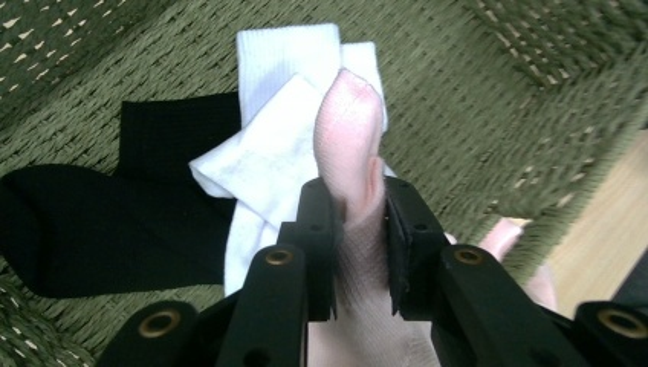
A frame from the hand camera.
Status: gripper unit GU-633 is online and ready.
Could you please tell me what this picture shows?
A black gripper is holding a pink sock above a green woven basket that has a white sock and a black sock in it.
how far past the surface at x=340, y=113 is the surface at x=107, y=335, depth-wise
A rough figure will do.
about 11 cm
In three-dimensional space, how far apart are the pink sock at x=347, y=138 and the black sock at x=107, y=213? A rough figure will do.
about 17 cm
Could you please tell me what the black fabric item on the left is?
It is a black sock.
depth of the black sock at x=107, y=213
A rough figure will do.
about 19 cm
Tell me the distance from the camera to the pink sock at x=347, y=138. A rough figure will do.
about 9 cm
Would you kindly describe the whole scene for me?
The view looks down into a green woven basket, where a folded white sock lies partly over a black one. In front, a black gripper pinches a pale pink sock between its two jaws. More pink fabric shows near the basket's edge on the right, with a light wood-toned surface beyond it.
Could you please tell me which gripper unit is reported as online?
GU-633
